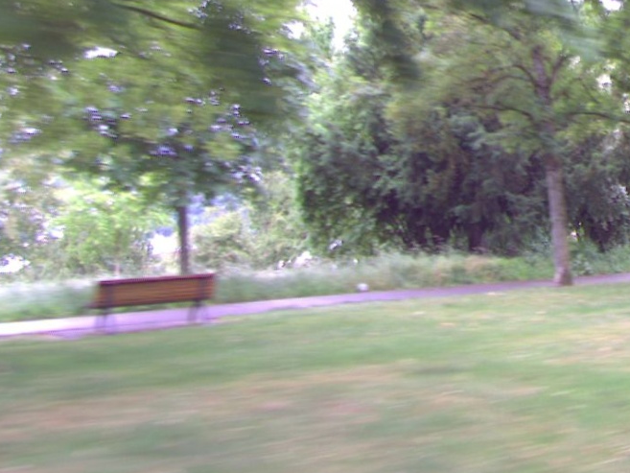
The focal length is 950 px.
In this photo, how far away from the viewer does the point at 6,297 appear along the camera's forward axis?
1892 centimetres

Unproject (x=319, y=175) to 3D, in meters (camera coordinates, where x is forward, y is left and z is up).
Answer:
(27.82, -0.20, 1.70)

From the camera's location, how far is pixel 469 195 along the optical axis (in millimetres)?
29486

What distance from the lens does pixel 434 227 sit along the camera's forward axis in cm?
2943

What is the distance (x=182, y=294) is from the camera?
15.4 metres

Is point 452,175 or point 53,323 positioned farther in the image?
point 452,175

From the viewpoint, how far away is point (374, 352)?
8.48 metres

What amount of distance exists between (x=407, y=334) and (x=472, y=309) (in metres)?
3.49

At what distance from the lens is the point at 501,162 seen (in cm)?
2609

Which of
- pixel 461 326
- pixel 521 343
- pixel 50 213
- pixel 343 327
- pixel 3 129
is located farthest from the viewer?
pixel 50 213

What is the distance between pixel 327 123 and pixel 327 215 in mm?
4543

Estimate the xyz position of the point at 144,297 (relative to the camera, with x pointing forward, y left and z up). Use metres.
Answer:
(15.10, 2.44, -0.87)

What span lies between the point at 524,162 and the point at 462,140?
190 cm

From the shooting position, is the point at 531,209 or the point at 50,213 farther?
the point at 50,213

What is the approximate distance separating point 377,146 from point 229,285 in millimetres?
10718

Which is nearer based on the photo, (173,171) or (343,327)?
(343,327)

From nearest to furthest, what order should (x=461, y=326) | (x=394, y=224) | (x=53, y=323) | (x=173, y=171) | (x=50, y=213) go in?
(x=461, y=326), (x=53, y=323), (x=173, y=171), (x=394, y=224), (x=50, y=213)

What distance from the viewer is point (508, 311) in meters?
12.6

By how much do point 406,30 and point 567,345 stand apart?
10.7 feet

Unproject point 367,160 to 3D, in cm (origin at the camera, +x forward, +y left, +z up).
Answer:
(2720, -154, 207)

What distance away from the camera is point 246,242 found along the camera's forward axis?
1527 inches

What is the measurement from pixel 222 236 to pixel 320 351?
29391mm

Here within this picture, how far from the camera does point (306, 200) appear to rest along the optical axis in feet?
95.1
